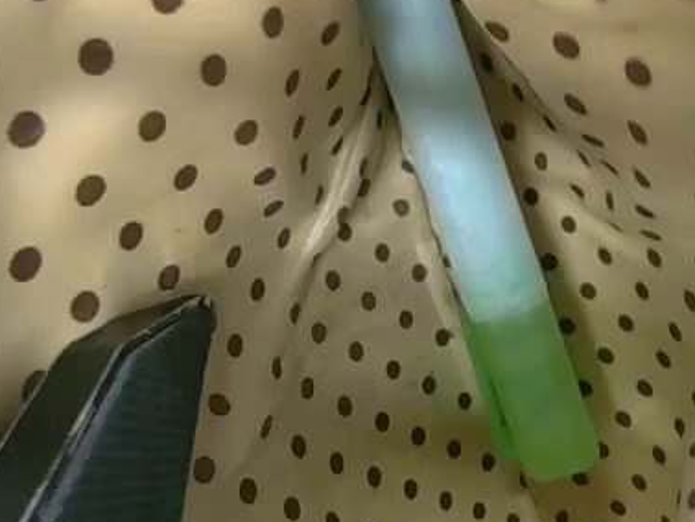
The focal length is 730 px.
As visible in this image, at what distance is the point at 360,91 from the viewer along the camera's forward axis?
0.130 m

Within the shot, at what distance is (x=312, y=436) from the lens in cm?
14.1

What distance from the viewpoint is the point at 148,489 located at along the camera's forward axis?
0.250 feet

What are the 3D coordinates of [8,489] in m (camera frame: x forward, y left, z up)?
(0.063, 0.029, -0.019)

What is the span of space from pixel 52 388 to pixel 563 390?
0.100 meters

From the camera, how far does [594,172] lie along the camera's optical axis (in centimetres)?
12.3

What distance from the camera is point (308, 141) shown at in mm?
117

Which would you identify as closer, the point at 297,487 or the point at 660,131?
the point at 660,131

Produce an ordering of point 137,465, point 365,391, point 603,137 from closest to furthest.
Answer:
point 137,465, point 603,137, point 365,391

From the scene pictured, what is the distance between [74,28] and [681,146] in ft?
0.240

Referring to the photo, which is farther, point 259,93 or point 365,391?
point 365,391

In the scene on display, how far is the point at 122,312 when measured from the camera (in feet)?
0.303

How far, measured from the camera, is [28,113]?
0.077 metres

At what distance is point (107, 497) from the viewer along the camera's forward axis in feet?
0.225

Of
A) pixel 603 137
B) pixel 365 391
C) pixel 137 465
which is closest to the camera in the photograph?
pixel 137 465

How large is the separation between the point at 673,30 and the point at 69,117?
0.215ft

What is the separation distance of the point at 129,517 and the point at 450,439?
0.297ft

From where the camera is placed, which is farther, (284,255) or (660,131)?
(284,255)

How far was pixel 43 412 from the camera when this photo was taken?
0.230 feet

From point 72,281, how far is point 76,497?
3.1 cm

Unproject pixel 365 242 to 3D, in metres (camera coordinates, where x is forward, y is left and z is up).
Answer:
(0.147, -0.004, 0.004)

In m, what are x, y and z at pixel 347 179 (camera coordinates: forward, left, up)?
(0.136, 0.000, 0.015)
